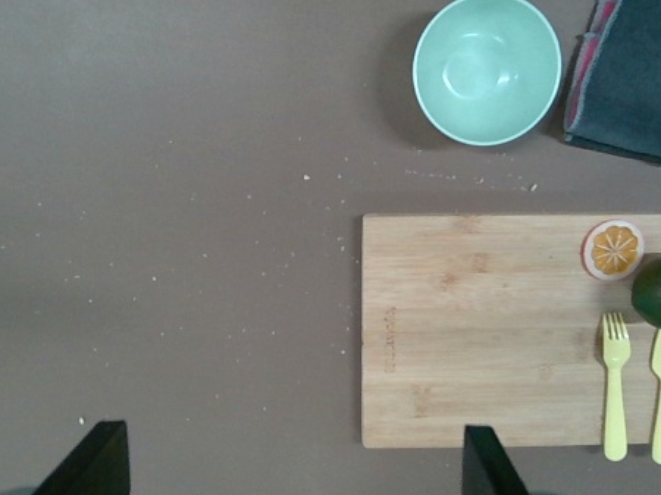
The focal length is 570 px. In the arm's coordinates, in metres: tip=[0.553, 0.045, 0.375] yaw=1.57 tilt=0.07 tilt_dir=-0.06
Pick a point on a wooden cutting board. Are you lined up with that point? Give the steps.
Wooden cutting board: at (483, 306)
Going straight down, the gripper lands at: (324, 220)
Error right in the image ≈ 0.150 m
Error up in the image ≈ -0.083 m
Image right, in the arm's axes = (cos(yaw), sin(yaw)) = (cos(1.57), sin(1.57)) = (0.001, 1.000)
Image up, in the arm's axes = (-sin(yaw), cos(yaw)) = (-1.000, 0.001)
Move = error right * image right + error up * image up = 0.150 * (0.001, 1.000) + (-0.083) * (-1.000, 0.001) = (0.083, 0.150) m
Target = tip + move = (0.553, 0.045) + (0.083, 0.150) = (0.636, 0.195) m
Distance to move = sqrt(0.083^2 + 0.150^2) = 0.171 m
Lined up (within 0.02 m)? 0.171 >= 0.02, so no
